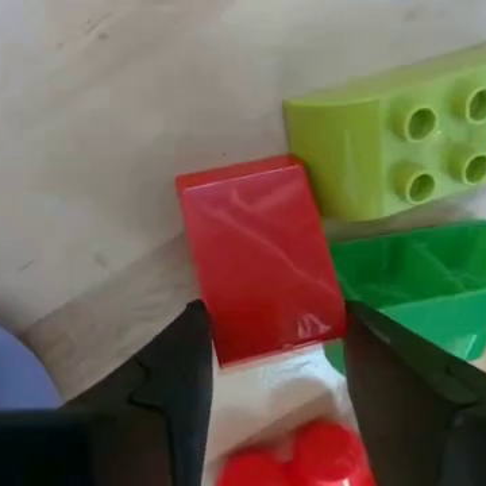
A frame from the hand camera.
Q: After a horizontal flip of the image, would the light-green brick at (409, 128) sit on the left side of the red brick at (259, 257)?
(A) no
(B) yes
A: (B)
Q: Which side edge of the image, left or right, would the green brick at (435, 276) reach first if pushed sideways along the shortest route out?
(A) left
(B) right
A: (B)
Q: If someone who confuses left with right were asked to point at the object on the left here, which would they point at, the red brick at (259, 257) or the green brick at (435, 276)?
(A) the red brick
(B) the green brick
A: (B)
